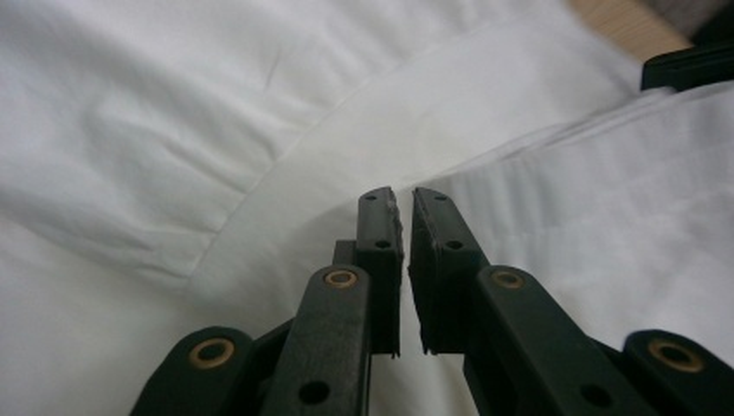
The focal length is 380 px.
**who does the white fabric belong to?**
can't tell from the photo

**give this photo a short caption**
gripper over rumpled white fabric

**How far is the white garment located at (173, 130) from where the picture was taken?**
Along the camera's viewing axis, the white garment located at (173, 130) is 166 millimetres out.

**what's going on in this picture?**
a dark two-jawed gripper with brass-coloured rings at its joints is held over creased white fabric, with a bit of wooden surface showing at the top right.

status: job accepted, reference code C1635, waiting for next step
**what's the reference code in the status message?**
C1635

